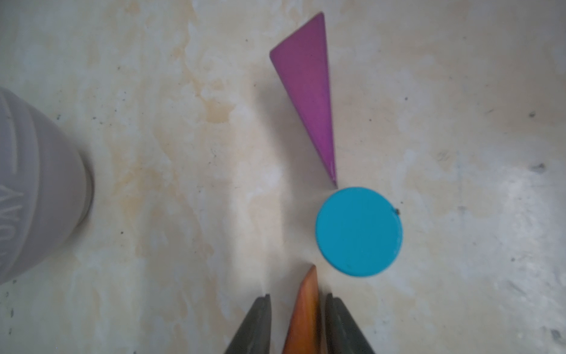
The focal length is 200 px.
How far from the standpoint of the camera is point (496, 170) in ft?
0.258

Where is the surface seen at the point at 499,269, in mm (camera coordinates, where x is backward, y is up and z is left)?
(-74, -34, -85)

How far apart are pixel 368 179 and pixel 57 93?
23.3 cm

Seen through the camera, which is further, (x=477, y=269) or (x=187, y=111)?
(x=187, y=111)

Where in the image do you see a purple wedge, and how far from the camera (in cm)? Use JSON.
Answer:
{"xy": [308, 84], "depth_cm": 8.0}

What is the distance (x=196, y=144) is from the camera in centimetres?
12.4

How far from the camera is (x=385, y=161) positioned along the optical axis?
0.091m

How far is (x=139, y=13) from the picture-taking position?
154mm

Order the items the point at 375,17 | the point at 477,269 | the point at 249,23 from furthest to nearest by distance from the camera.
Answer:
the point at 249,23, the point at 375,17, the point at 477,269

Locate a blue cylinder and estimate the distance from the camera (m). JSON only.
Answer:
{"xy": [359, 230], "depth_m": 0.066}

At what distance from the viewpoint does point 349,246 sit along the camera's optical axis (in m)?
0.066

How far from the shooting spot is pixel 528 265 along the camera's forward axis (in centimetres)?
7.1

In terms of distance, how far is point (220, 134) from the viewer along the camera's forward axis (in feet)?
0.393

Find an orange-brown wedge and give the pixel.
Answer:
(303,317)

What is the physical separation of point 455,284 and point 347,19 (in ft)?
0.412

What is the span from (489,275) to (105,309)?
0.204 metres

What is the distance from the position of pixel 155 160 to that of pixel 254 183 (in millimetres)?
69

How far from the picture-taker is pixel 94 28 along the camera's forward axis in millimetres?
166

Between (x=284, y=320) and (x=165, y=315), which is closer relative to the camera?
(x=284, y=320)

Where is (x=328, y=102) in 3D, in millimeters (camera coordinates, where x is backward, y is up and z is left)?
(-77, 26, -17)
